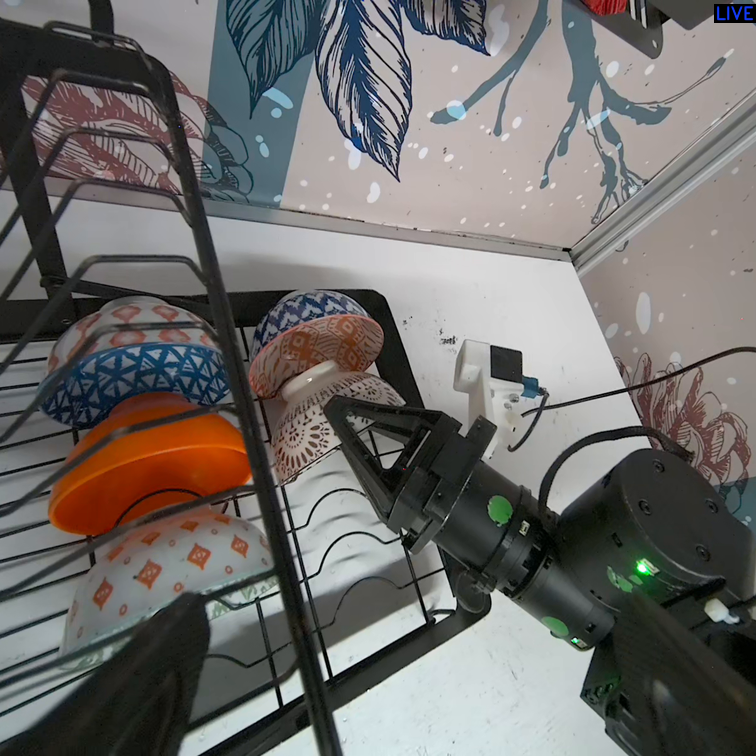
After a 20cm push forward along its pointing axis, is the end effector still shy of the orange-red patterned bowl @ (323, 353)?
yes

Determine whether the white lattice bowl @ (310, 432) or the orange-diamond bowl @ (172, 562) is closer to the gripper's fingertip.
the orange-diamond bowl

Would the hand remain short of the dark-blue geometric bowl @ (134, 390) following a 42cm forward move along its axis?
no

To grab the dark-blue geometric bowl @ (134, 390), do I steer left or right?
left

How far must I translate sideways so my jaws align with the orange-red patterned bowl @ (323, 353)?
left by 6.9cm

